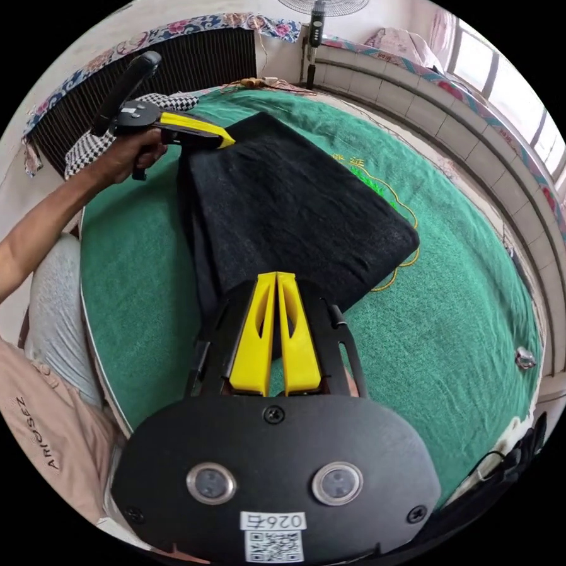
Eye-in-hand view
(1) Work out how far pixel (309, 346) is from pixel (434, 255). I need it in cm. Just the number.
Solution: 25.7
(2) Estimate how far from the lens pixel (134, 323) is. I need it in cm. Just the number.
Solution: 17.1
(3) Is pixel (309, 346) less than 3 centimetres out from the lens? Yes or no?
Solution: no
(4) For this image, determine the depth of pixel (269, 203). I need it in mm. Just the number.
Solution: 203
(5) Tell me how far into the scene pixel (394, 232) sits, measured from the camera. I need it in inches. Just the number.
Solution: 7.0
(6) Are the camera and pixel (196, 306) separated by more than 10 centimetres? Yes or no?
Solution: yes
